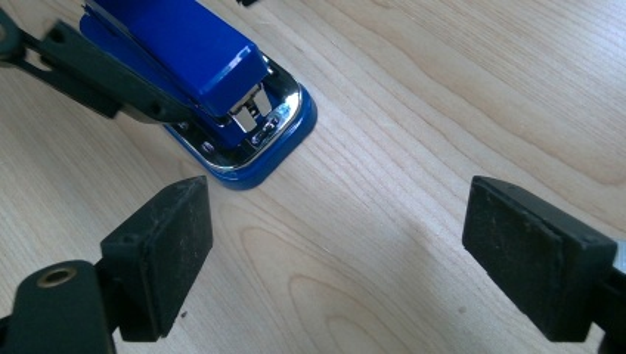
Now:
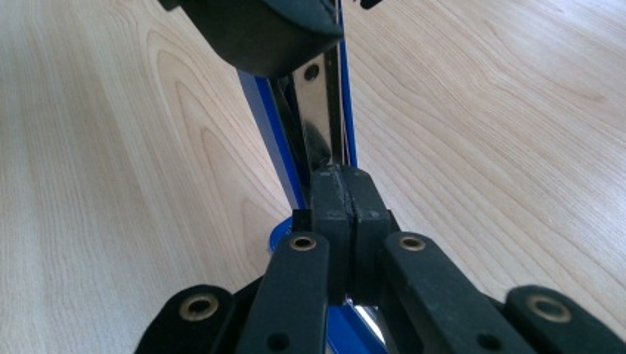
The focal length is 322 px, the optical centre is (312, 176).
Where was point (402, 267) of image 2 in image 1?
on the gripper
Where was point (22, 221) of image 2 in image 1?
out of view
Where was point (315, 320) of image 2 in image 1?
on the gripper
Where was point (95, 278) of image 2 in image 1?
out of view
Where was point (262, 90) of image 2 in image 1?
moved
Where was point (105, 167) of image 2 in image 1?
out of view
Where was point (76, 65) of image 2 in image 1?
out of view
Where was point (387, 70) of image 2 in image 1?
out of view
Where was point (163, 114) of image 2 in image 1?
out of view
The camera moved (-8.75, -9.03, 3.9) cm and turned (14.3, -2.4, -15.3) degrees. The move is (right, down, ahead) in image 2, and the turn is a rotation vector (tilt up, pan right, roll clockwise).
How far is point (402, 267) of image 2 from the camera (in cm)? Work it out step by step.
Match in image 1: it moves with the camera, so can't triangulate
Depth ~ 5.3 cm
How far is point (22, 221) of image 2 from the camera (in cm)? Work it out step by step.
Match in image 1: out of view, so can't triangulate
Depth ~ 17.1 cm
